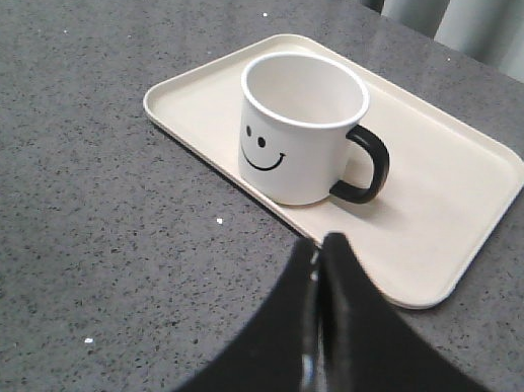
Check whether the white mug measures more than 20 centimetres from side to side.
No.
